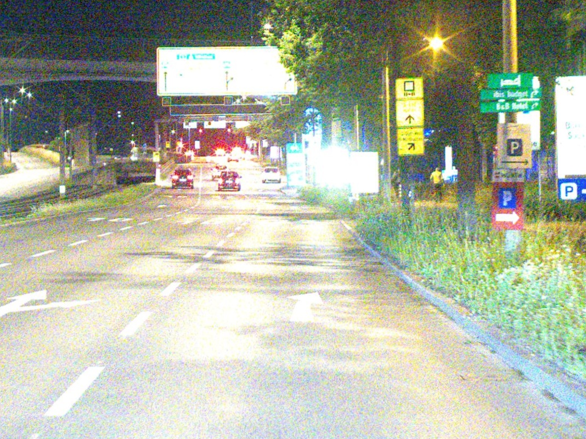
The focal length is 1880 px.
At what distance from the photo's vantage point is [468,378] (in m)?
14.6

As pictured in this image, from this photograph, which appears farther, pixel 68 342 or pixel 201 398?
pixel 68 342

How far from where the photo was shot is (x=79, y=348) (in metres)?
16.6

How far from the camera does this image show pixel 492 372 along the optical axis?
15044mm

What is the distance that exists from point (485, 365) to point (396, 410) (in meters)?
3.16

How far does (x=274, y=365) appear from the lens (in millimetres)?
15397

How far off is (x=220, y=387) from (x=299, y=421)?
177 cm

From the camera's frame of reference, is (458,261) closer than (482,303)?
No

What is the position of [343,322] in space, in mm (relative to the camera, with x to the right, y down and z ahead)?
(540, 1089, 19984)

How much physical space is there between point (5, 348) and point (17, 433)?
5343 millimetres

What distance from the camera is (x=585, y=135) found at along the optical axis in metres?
73.5

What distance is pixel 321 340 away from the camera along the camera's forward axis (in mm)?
17728

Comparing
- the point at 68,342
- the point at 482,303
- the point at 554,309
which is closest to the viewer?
the point at 68,342

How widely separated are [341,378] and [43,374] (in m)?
2.32

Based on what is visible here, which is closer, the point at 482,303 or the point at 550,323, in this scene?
the point at 550,323

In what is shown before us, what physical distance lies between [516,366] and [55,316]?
6.31m

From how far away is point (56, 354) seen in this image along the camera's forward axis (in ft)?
52.7

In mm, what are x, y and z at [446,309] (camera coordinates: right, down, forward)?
(1815, 1054, 22191)

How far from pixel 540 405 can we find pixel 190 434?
278cm

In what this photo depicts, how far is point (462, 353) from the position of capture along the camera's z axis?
16.6 m

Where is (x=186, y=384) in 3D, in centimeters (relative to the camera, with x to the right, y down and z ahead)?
(-79, 122, 1397)

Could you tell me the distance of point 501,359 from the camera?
16.1m

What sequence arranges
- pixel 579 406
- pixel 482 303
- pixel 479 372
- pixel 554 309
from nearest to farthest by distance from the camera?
pixel 579 406, pixel 479 372, pixel 554 309, pixel 482 303
